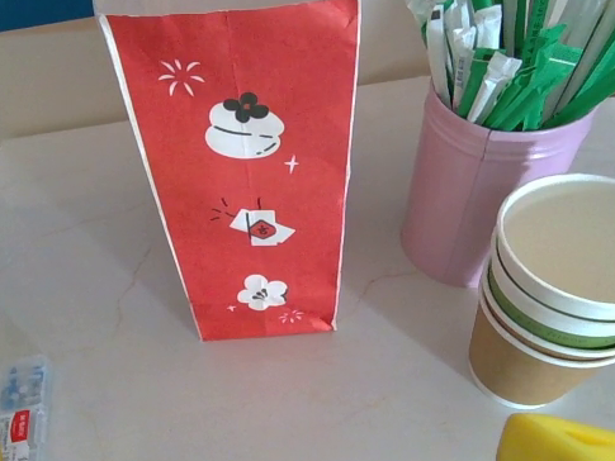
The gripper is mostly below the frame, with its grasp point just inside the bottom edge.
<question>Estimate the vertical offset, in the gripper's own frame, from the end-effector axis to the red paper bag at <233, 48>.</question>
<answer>60 millimeters up</answer>
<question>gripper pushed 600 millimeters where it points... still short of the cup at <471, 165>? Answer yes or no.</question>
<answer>no</answer>
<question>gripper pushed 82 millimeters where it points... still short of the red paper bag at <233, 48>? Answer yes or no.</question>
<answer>yes</answer>
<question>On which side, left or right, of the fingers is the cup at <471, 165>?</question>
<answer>right</answer>
